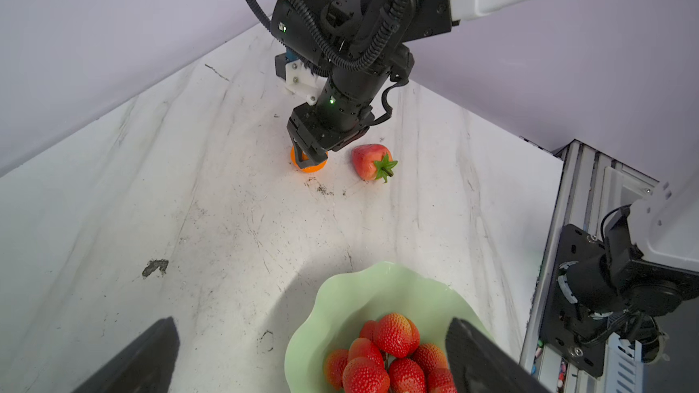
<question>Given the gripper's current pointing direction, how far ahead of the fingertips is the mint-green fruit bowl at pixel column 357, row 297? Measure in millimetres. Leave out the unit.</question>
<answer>167</answer>
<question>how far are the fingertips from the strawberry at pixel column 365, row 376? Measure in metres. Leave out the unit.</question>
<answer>0.181</answer>
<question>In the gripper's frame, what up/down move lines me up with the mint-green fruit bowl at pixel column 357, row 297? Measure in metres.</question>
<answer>down 0.168</answer>
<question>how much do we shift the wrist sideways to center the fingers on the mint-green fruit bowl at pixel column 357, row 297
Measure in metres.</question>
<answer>right 0.053</answer>
